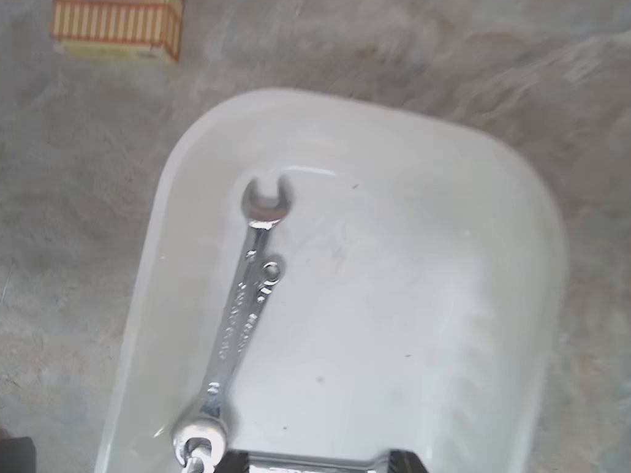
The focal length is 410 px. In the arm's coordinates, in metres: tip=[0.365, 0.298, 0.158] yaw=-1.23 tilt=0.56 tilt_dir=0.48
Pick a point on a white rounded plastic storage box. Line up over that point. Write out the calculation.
White rounded plastic storage box: pixel (398, 352)
Where the gripper would land: (346, 347)
Gap right in the picture ≈ 0.029 m
Gap up in the picture ≈ -0.002 m
Picture right, in the arm's axes = (cos(yaw), sin(yaw)) = (cos(-1.23), sin(-1.23)) = (0.334, -0.942)
Picture up, in the arm's axes = (-sin(yaw), cos(yaw)) = (0.942, 0.334)
Move = gap right × picture right + gap up × picture up = 0.029 × (0.334, -0.942) + (-0.002) × (0.942, 0.334) = (0.008, -0.028) m
Goal = tip + move = (0.365, 0.298) + (0.008, -0.028) = (0.373, 0.270) m
Length of the move = √(0.008² + (-0.028)²) = 0.029 m
Lined up already (within 0.02 m)? 0.029 ≥ 0.02, so no
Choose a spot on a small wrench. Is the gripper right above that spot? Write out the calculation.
Small wrench: pixel (202, 426)
Where the gripper would land: (346, 347)
Gap right in the picture ≈ -0.080 m
Gap up in the picture ≈ -0.041 m
Picture right, in the arm's axes = (cos(yaw), sin(yaw)) = (cos(-1.23), sin(-1.23)) = (0.334, -0.942)
Picture up, in the arm's axes = (-sin(yaw), cos(yaw)) = (0.942, 0.334)
Move = gap right × picture right + gap up × picture up = -0.080 × (0.334, -0.942) + (-0.041) × (0.942, 0.334) = (-0.065, 0.062) m
Goal = tip + move = (0.365, 0.298) + (-0.065, 0.062) = (0.300, 0.360) m
Length of the move = √((-0.065)² + 0.062²) = 0.090 m
Lined up (within 0.02 m)? 0.090 ≥ 0.02, so no
